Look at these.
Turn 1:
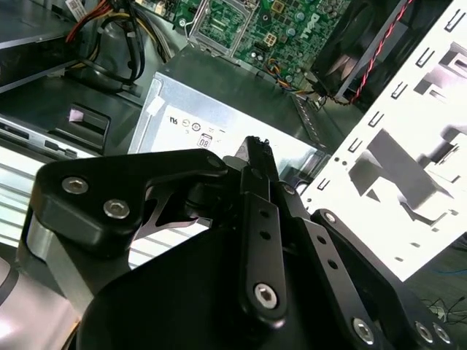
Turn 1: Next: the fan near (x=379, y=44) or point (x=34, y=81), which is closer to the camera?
The fan near (x=379, y=44)
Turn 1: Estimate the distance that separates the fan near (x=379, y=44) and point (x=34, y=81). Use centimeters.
About 31.9 centimeters
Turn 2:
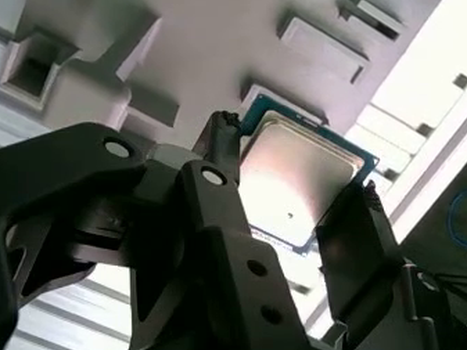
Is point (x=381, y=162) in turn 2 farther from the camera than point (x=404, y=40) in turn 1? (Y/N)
Y
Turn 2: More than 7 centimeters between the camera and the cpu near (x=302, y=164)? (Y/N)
Y
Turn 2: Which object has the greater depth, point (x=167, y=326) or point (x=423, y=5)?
Point (x=423, y=5)
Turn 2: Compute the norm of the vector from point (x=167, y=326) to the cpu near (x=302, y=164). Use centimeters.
About 6.4 centimeters
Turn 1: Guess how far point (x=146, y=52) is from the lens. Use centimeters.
About 33.1 centimeters
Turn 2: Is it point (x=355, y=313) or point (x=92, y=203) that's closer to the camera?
Point (x=92, y=203)
